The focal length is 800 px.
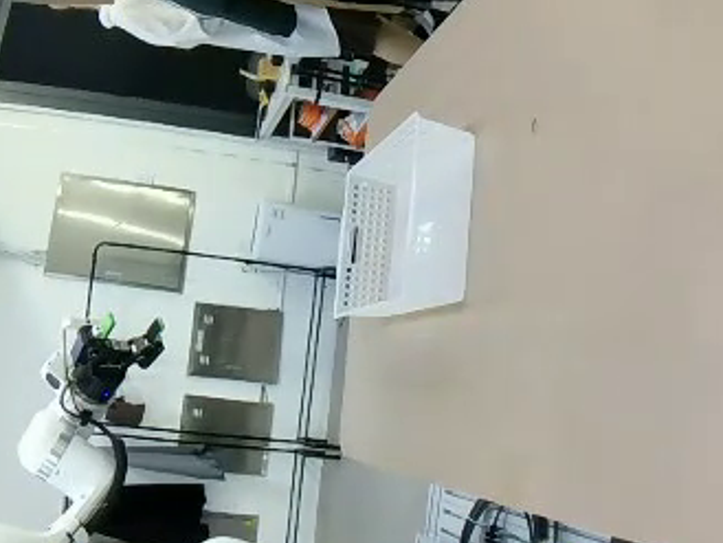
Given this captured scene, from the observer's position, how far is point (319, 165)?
4.345m

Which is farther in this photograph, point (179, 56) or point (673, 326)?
point (179, 56)

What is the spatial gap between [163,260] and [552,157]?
352.5 centimetres

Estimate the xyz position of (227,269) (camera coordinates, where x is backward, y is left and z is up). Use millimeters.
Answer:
(-4106, 694, 15)

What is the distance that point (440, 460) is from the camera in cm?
85.0

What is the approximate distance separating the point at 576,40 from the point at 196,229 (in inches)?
140.66

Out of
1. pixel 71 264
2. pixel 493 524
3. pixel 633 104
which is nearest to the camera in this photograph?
pixel 633 104

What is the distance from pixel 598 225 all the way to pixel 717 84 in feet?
0.540

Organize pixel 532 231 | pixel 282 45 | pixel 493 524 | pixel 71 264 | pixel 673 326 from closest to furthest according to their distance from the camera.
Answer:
pixel 673 326
pixel 532 231
pixel 493 524
pixel 282 45
pixel 71 264

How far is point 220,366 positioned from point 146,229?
808mm

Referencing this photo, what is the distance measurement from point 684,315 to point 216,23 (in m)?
2.069

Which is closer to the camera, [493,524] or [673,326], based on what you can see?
[673,326]

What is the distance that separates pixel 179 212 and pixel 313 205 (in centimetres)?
71.9

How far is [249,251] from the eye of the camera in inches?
162.82

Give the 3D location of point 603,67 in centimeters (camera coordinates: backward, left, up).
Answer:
(-63.8, -20.4, 17.3)

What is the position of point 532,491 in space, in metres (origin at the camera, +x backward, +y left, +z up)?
(-0.653, -0.148, -0.185)

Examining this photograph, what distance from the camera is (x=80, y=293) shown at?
12.695 ft

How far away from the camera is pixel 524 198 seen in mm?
753

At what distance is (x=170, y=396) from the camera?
12.896 feet

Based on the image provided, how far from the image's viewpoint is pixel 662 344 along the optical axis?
52.0cm

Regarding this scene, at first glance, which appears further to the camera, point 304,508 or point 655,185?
point 304,508

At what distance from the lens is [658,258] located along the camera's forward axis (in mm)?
538

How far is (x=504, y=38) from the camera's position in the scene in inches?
32.99
